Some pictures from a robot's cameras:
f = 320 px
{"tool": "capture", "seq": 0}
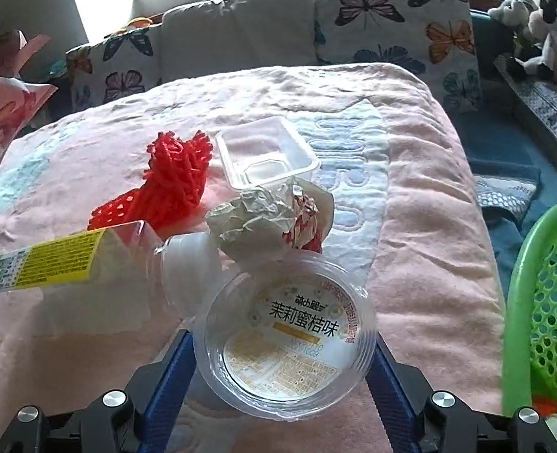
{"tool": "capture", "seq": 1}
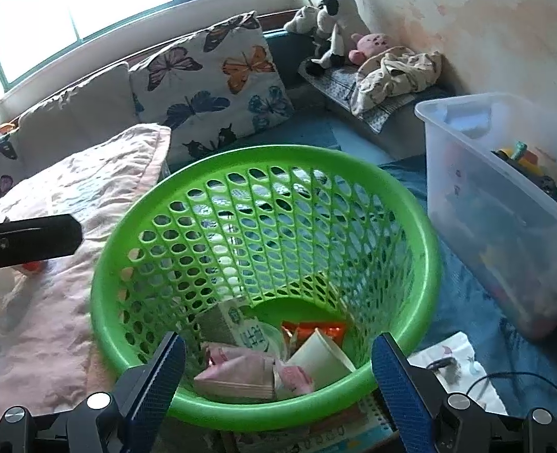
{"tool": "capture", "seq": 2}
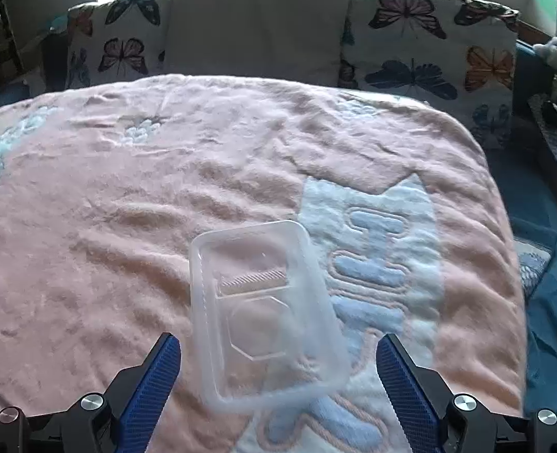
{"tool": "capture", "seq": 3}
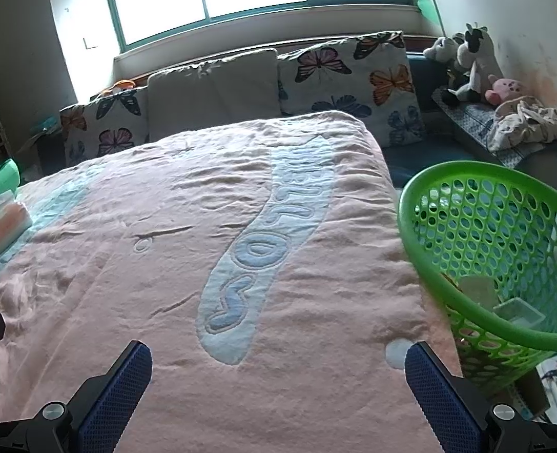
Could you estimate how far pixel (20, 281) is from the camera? About 33.3 centimeters.
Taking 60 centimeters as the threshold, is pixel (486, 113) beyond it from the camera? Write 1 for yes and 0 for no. 1
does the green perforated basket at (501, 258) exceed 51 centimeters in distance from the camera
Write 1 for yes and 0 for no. 0
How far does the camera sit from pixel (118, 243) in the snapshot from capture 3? Roughly 35.3 centimeters.
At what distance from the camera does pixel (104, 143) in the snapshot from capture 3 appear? Pixel (104, 143) in the snapshot from capture 3 sits about 124.5 centimeters away.
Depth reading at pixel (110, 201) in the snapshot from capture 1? It's about 34.0 centimeters away.
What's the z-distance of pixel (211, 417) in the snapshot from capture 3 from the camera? About 17.0 centimeters.
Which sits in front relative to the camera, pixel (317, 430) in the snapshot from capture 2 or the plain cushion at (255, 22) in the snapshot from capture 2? Looks like pixel (317, 430) in the snapshot from capture 2.
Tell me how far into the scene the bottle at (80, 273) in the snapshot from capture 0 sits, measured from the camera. Depth: 12.2 centimeters.
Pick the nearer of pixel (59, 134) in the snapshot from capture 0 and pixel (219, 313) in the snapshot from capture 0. Closer: pixel (219, 313) in the snapshot from capture 0
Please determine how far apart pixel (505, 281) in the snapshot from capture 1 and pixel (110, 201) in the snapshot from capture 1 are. I get 58.0 centimeters.
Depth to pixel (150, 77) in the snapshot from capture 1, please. About 103.2 centimeters.
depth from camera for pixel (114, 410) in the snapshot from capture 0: Approximately 6.3 centimeters.
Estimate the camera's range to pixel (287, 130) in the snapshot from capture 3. Roughly 56.9 centimeters from the viewpoint.
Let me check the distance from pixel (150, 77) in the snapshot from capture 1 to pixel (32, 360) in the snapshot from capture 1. Estimated: 112.3 centimeters.
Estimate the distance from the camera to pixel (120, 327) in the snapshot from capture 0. Roughly 16.0 centimeters.
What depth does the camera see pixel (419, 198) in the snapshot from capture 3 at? Around 31.6 centimeters.
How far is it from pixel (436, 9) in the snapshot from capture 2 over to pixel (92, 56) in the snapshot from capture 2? That's roughly 115.9 centimeters.
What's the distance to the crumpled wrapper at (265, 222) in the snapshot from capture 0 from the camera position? The depth is 13.6 centimeters.
